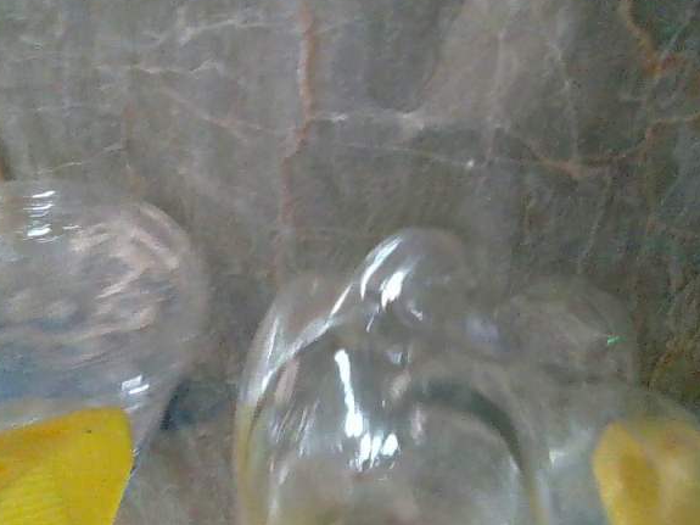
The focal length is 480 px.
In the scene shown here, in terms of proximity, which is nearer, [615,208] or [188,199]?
[615,208]

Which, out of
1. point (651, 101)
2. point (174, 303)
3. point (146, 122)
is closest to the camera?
point (651, 101)

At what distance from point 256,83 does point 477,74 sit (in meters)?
0.05

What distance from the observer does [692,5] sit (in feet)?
0.20

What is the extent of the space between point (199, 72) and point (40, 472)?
0.08m

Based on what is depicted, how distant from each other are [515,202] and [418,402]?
4.6 cm

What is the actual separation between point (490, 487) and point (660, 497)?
0.03m

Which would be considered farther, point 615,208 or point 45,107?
point 45,107

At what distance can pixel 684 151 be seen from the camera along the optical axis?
68 mm

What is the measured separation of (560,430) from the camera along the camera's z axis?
0.309 ft

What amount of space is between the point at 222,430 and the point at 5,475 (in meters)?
0.10

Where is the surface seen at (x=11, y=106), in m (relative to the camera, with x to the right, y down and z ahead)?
(-0.105, -0.048, 0.147)

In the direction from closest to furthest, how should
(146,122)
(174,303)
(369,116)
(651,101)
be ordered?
(651,101), (369,116), (146,122), (174,303)

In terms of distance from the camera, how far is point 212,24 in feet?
0.33

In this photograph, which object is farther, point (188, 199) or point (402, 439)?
point (188, 199)

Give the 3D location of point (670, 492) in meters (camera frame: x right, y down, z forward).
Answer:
(0.048, 0.035, 0.071)

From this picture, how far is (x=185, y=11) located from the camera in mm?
101

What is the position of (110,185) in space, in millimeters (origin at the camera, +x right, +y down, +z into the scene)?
(-70, -22, 139)

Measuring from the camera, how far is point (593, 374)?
3.50 inches

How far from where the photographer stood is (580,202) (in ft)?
0.26

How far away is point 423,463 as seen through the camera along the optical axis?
101 mm

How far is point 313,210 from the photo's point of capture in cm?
10.6

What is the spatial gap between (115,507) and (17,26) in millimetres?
127
